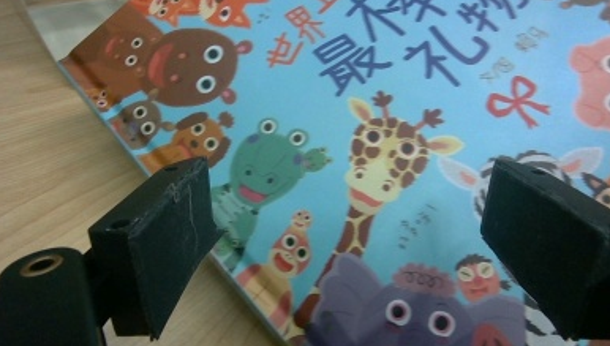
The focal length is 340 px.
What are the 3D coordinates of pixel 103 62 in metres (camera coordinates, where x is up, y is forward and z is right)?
(0.060, 0.186, -0.109)

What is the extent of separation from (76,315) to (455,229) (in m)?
0.111

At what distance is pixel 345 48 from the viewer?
0.156 meters

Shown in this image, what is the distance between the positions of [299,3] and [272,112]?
0.061 meters

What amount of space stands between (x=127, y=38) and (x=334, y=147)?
0.132m

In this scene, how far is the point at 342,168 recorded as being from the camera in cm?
13.6

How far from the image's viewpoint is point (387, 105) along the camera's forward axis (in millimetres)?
142

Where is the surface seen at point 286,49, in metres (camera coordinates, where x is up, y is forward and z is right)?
(0.059, 0.162, -0.009)

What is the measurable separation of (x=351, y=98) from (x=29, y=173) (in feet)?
0.587

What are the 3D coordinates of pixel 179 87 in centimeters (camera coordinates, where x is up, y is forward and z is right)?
(4.1, 16.7, -6.1)

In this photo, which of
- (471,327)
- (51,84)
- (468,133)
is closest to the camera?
(471,327)

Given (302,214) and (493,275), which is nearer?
(493,275)

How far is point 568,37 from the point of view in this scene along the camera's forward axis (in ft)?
0.467

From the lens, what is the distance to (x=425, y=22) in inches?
6.04

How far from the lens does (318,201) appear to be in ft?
0.438

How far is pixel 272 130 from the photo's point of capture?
148 mm

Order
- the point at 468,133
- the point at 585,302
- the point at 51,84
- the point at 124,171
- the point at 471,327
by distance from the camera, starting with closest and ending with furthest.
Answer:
the point at 585,302 < the point at 471,327 < the point at 468,133 < the point at 124,171 < the point at 51,84

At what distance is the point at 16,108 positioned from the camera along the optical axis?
22.2 cm

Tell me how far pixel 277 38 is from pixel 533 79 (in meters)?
0.114

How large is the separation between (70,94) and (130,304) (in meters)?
0.229

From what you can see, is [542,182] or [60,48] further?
[60,48]

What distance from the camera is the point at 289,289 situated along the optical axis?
12.5cm
